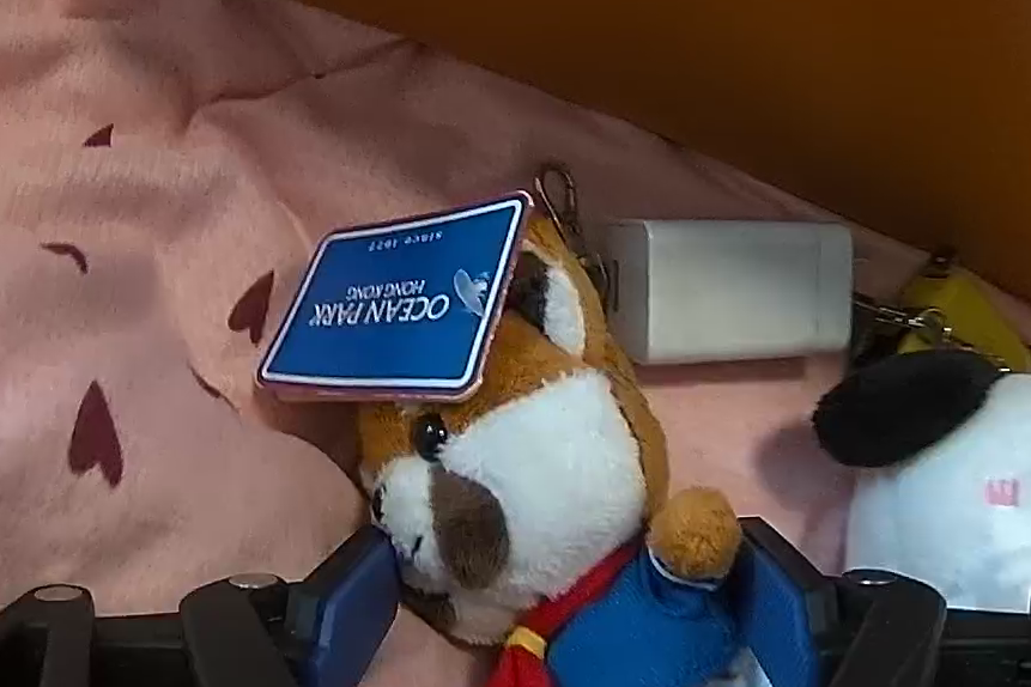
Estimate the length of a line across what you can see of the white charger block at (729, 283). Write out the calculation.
Real size ≈ 3.2 cm
Endpoints: (729, 220), (729, 362)
Apparent size = 362 - 220 = 142 px
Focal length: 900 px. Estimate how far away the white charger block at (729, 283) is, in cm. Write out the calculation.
Depth = focal length · real size / apparent size = 900 · 3.2 / 142 = 20.3 cm
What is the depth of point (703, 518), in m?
0.129
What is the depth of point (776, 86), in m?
0.184
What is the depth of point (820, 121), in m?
0.191
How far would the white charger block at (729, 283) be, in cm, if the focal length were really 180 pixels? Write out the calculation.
Depth = focal length · real size / apparent size = 180 · 3.2 / 142 = 4.1 cm
